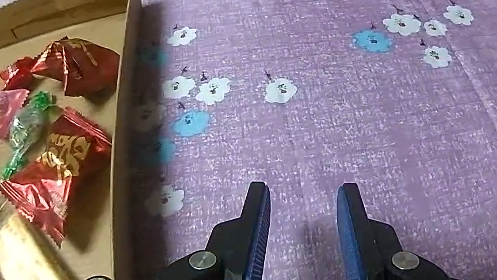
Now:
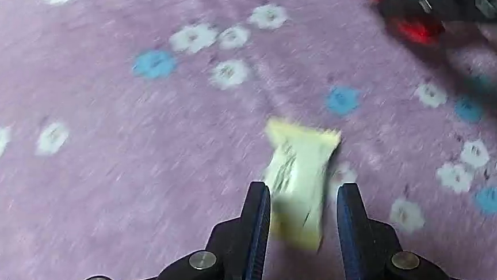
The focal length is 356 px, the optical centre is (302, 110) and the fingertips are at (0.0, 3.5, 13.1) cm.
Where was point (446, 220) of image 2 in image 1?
out of view
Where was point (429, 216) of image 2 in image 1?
out of view
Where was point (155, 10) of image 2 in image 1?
out of view
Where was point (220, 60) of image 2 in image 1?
[427, 45]
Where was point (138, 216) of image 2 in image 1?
[368, 163]
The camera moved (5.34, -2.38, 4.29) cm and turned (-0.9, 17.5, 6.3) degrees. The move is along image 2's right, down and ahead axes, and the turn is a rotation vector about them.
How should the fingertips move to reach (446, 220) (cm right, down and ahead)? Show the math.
Same point in image 1: out of view, so can't triangulate
Depth ≈ 16.3 cm
Right of the camera ≈ 7.2 cm
Down from the camera ≈ 5.5 cm
Offset = (right, down, depth) − fingertips = (7.2, 5.5, 16.3) − (0.0, 3.5, 13.1) = (7.2, 2.0, 3.2) cm
Would closing now pinch that exact spot? no
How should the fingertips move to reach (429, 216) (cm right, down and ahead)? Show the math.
Same point in image 1: out of view, so can't triangulate
Depth ≈ 16.3 cm
Right of the camera ≈ 6.3 cm
Down from the camera ≈ 5.2 cm
Offset = (right, down, depth) − fingertips = (6.3, 5.2, 16.3) − (0.0, 3.5, 13.1) = (6.3, 1.7, 3.2) cm
Would closing now pinch that exact spot? no
